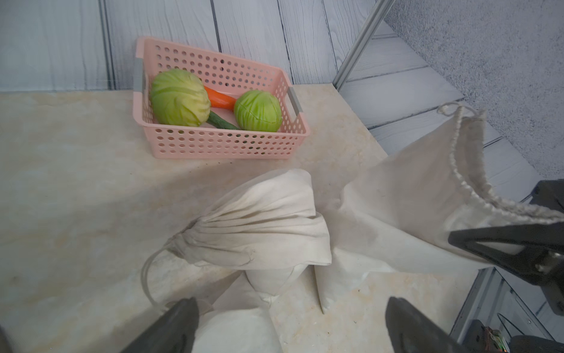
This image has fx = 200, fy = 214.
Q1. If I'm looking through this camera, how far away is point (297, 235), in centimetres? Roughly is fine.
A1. Close to 22 cm.

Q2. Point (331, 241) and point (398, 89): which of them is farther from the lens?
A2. Point (398, 89) sits farther back.

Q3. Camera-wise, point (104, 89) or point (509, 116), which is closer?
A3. Looks like point (104, 89).

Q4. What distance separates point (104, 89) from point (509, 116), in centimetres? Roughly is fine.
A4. 87 cm or so.

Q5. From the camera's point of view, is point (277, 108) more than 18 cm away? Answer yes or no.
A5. yes

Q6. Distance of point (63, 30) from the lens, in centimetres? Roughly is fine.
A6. About 32 cm.

